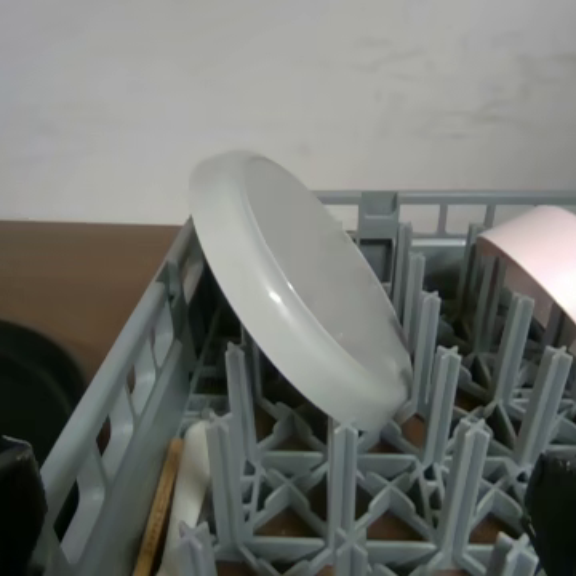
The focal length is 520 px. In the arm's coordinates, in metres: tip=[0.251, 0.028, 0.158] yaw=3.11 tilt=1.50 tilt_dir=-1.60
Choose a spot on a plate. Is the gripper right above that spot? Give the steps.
Plate: at (300, 288)
Spot straight below the gripper: below the picture
Offset right in the picture ≈ 0.005 m
Offset up in the picture ≈ 0.151 m
Picture right, in the arm's axes = (cos(yaw), sin(yaw)) = (cos(3.11), sin(3.11)) = (-1.000, 0.032)
Picture up, in the arm's axes = (-sin(yaw), cos(yaw)) = (-0.032, -1.000)
Move = offset right · picture right + offset up · picture up = 0.005 · (-1.000, 0.032) + 0.151 · (-0.032, -1.000) = (-0.010, -0.151) m
New position = tip + move = (0.251, 0.028) + (-0.010, -0.151) = (0.241, -0.123) m
Distance to move = √((-0.010)² + (-0.151)²) = 0.151 m
Lined up (within 0.02 m)? 0.151 ≥ 0.02, so no
